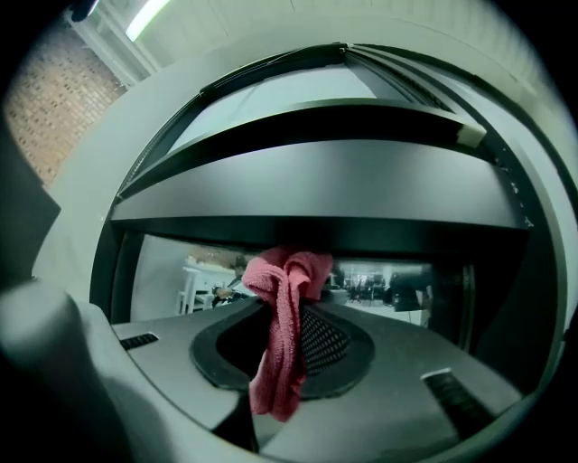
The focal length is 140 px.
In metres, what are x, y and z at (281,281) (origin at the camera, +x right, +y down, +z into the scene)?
(-0.004, 0.034, 0.087)

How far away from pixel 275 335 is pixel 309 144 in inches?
5.42

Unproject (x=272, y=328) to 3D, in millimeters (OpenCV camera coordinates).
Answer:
(-11, 77, 93)

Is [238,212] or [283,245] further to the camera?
[283,245]

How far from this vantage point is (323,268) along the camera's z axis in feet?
0.35

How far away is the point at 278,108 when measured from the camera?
87 millimetres

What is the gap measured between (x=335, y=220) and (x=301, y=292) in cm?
6.1

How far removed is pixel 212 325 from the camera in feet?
0.17

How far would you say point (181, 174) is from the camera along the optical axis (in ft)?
0.38

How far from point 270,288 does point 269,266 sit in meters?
0.02

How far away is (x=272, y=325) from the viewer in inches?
3.67

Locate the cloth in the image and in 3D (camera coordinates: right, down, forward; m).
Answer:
(284, 335), at (-0.002, 0.078, 0.087)

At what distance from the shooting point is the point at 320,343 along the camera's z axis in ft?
0.22

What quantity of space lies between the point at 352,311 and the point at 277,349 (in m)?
0.07

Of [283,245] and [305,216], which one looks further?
[283,245]

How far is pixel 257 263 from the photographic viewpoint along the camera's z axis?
0.319ft

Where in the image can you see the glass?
[180, 270]

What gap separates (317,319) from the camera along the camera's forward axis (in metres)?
0.07
